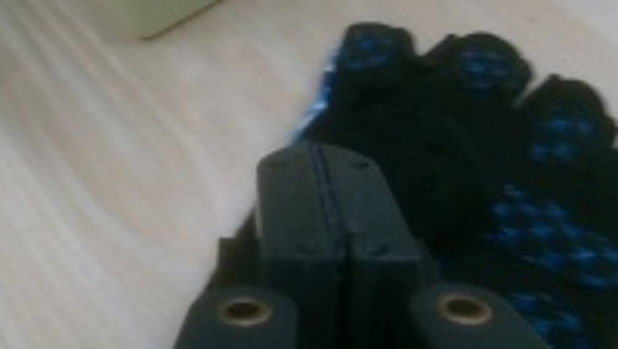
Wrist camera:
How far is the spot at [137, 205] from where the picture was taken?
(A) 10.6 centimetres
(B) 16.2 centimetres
B
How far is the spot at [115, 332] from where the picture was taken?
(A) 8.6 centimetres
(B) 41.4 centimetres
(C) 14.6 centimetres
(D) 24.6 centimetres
C
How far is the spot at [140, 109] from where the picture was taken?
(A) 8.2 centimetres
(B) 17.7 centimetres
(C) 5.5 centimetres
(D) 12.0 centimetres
B
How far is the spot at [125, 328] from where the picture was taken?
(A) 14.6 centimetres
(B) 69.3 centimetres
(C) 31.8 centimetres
A
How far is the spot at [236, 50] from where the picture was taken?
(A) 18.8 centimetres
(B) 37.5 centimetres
A
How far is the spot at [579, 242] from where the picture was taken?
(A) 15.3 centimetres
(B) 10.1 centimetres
A
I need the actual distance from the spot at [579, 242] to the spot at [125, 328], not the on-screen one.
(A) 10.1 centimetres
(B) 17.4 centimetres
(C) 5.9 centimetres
A
